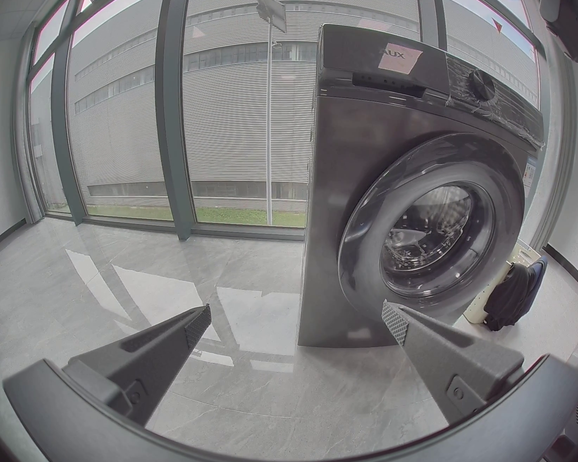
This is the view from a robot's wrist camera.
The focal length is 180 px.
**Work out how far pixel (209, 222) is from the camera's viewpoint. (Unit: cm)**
123.6

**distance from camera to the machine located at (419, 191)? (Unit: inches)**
10.3

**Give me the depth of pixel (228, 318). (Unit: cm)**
67.7

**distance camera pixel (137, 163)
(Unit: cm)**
101.9

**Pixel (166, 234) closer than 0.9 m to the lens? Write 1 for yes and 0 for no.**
0

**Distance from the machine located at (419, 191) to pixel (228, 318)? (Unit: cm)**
74.3

